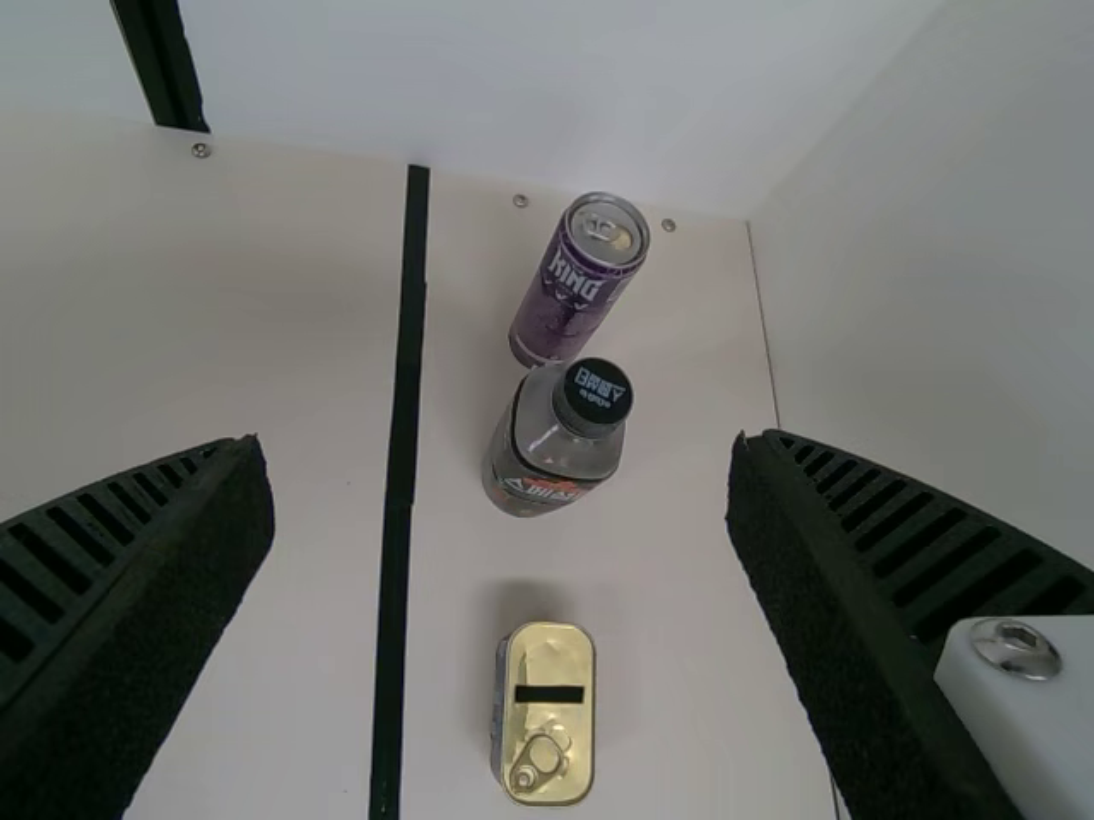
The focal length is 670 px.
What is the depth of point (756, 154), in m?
0.569
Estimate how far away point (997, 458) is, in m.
0.381
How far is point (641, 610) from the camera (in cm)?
48.2
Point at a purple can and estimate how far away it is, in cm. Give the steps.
Location: (599, 246)
Edges: (541, 266), (613, 302)
Size in pixels = √((613 − 541)² + (302 − 266)²) = 80 px
Real size ≈ 5.1 cm
Distance from the camera = focal length × real size ÷ size in pixels = 670 × 5.1 ÷ 80 = 42.7 cm
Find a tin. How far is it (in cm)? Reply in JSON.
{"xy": [544, 665], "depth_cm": 40.6}
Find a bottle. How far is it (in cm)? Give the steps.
Location: (556, 445)
Edges: (502, 415), (617, 460)
Size in pixels = √((617 − 502)² + (460 − 415)²) = 123 px
Real size ≈ 7.2 cm
Distance from the camera = focal length × real size ÷ size in pixels = 670 × 7.2 ÷ 123 = 39.2 cm
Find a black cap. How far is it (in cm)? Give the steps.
Location: (599, 393)
Edges: (575, 431), (613, 364)
Size in pixels = √((613 − 575)² + (431 − 364)²) = 77 px
Real size ≈ 4.1 cm
Distance from the camera = focal length × real size ÷ size in pixels = 670 × 4.1 ÷ 77 = 35.7 cm
